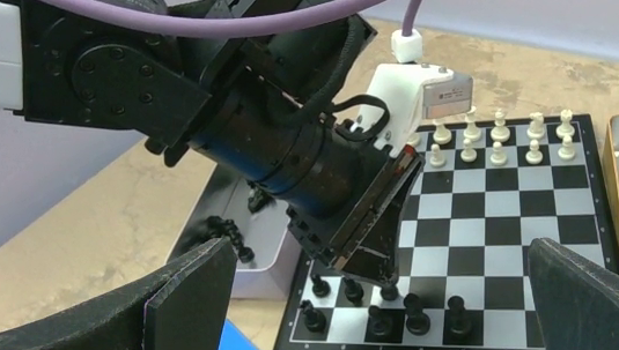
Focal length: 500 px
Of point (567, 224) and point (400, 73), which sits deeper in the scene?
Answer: Point (567, 224) lies farther out.
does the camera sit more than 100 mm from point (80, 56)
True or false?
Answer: True.
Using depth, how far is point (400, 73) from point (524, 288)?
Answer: It comes to 200 mm.
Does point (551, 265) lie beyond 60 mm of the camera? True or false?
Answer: True.
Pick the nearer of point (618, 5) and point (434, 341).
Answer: Pretty sure it's point (434, 341).
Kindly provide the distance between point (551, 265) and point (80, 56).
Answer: They're about 206 mm apart.
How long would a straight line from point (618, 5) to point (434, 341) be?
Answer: It comes to 455 mm.
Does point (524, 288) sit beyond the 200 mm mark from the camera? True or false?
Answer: True.
